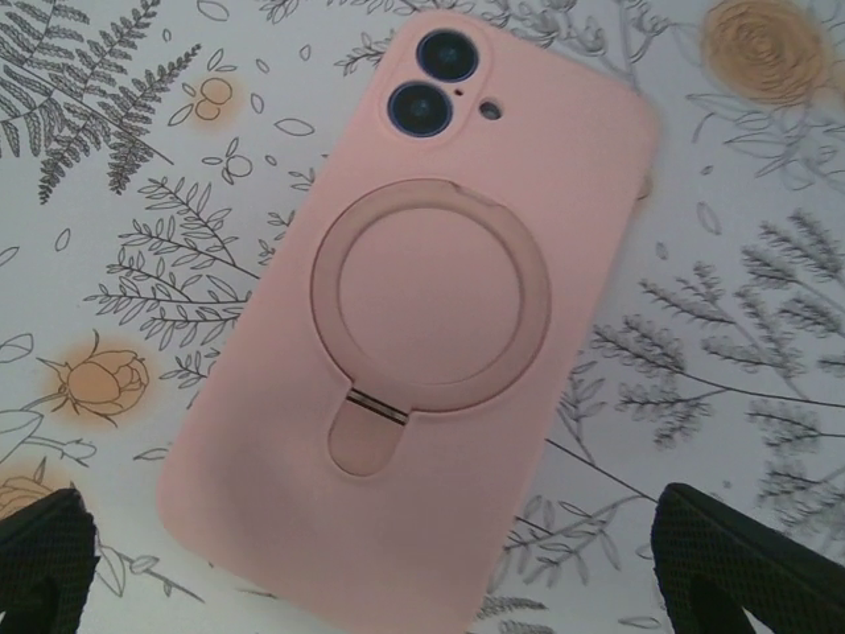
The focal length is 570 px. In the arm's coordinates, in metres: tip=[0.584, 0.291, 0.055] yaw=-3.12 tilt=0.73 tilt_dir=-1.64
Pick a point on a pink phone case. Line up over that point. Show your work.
Pink phone case: pixel (358, 448)
Going straight down, the gripper lands at: (370, 515)
Offset right in the picture ≈ -0.003 m
Offset up in the picture ≈ 0.014 m
Picture right, in the arm's axes = (cos(yaw), sin(yaw)) = (cos(-3.12), sin(-3.12)) = (-1.000, -0.022)
Picture up, in the arm's axes = (-sin(yaw), cos(yaw)) = (0.022, -1.000)
Move = offset right × picture right + offset up × picture up = -0.003 × (-1.000, -0.022) + 0.014 × (0.022, -1.000) = (0.003, -0.014) m
Target = tip + move = (0.584, 0.291) + (0.003, -0.014) = (0.587, 0.277) m
Distance to move = √(0.003² + (-0.014)²) = 0.014 m
Lined up to begin with (within 0.02 m)? 0.014 < 0.02, so yes
